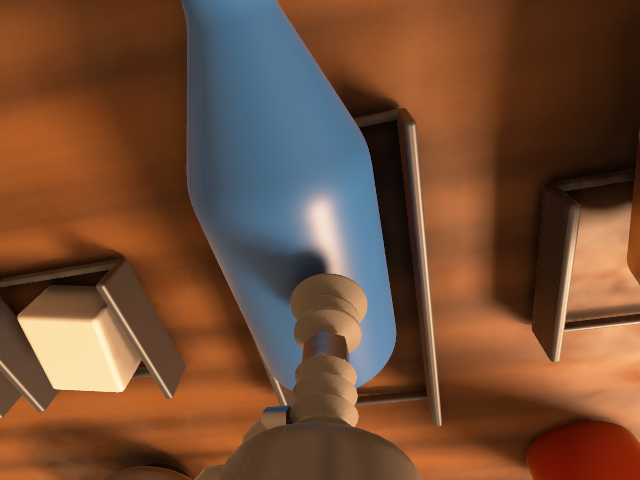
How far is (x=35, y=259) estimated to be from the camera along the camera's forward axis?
21.9cm

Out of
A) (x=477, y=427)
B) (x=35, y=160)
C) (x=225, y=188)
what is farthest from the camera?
(x=477, y=427)

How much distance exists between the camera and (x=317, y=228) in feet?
0.39

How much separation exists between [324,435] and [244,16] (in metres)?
0.10

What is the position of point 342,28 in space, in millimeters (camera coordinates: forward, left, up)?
(153, -9, 85)

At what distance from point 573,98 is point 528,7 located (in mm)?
43

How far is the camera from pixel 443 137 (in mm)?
173

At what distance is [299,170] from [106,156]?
0.12 metres

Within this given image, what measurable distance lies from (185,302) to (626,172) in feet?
0.78

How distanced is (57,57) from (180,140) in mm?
59

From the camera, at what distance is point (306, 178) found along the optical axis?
111mm

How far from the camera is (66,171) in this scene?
0.624 feet

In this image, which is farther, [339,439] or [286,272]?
[286,272]

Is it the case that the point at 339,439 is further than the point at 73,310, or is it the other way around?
the point at 73,310

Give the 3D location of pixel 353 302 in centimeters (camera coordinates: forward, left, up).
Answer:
(11.7, -1.0, -1.9)

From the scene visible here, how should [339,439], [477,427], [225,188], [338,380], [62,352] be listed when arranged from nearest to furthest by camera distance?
[339,439] < [338,380] < [225,188] < [62,352] < [477,427]

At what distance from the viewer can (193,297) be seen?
228 mm

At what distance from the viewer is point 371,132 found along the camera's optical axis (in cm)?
17.3

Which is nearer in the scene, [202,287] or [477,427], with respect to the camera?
[202,287]

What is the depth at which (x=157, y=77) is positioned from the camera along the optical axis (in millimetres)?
166

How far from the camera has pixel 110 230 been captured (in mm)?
207

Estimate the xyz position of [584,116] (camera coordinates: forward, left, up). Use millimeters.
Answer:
(165, -115, 54)

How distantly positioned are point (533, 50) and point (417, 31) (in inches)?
1.89
